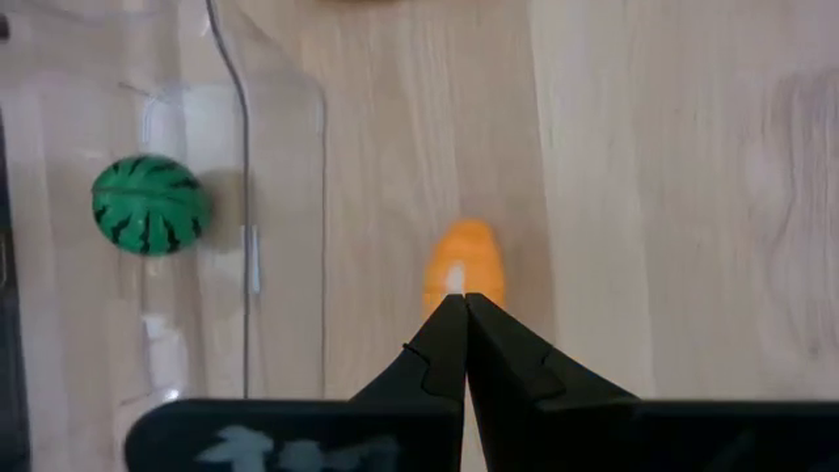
How much space is there between your fingertips and the ball, in inches? Tell me briefly.
8.1 inches from the fingertips.

